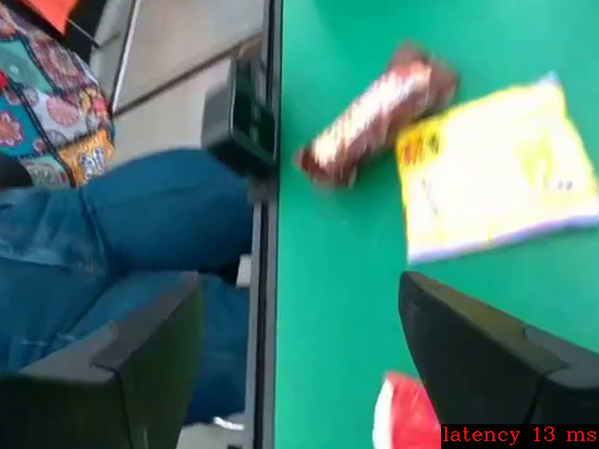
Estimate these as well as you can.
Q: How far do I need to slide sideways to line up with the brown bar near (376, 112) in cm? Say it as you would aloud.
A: Five centimetres right.
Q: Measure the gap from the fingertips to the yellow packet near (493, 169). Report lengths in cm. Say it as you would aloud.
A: Thirteen centimetres.
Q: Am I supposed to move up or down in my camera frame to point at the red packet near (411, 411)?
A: Down.
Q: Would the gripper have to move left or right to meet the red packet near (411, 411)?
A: Right.
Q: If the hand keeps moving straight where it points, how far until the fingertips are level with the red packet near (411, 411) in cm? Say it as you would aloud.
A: Four centimetres.
